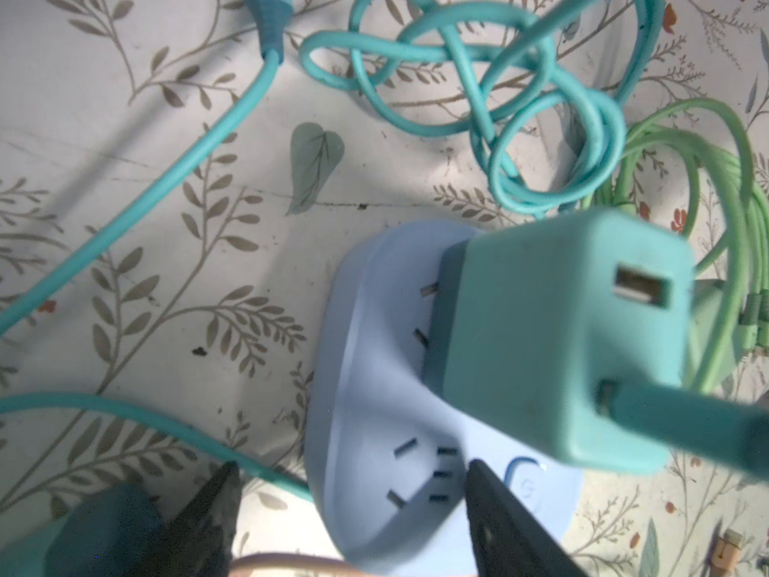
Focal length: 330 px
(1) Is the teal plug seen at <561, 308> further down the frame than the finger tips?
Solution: No
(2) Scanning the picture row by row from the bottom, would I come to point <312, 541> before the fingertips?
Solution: Yes
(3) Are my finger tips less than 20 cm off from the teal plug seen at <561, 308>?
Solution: Yes
